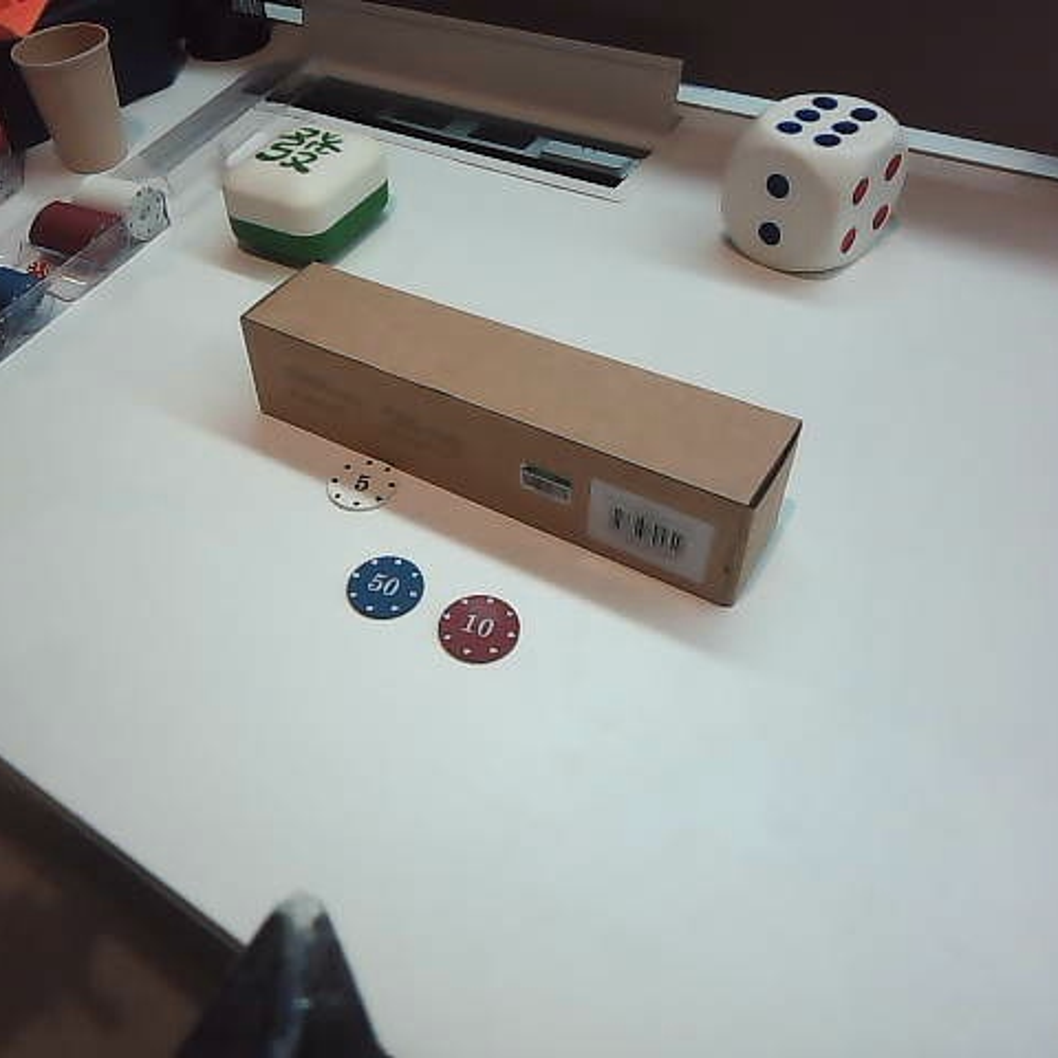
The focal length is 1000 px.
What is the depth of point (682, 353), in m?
0.598
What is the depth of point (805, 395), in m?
0.562
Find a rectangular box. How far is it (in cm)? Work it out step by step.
Location: (532, 422)
Edge pixels: (482, 502), (536, 335)
Apparent size = sqrt((536 - 482)^2 + (502 - 335)^2) = 176 px
True size ≈ 9.0 cm
Distance = focal length * true size / apparent size = 1000 * 9.0 / 176 = 51.1 cm
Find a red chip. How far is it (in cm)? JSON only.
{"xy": [481, 629], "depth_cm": 47.4}
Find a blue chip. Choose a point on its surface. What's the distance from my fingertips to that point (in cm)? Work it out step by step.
Where the fingertips would meet: at (298, 916), depth ≈ 9.6 cm
Blue chip: at (382, 587), depth ≈ 49.7 cm
Forward = object depth - fingertip depth = 49.7 - 9.6 = 40.1 cm
Right of the fingertips ≈ 0.4 cm
Down from the fingertips ≈ -0.7 cm
Distance = sqrt(forward^2 + right^2 + down^2) = sqrt(40.1^2 + 0.4^2 + (-0.7)^2) = 40.1 cm
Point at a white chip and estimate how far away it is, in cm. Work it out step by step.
Location: (362, 486)
Edge pixels: (327, 484), (395, 484)
Apparent size = 395 - 327 = 68 px
True size ≈ 3.8 cm
Distance = focal length * true size / apparent size = 1000 * 3.8 / 68 = 55.9 cm
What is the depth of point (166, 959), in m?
1.028
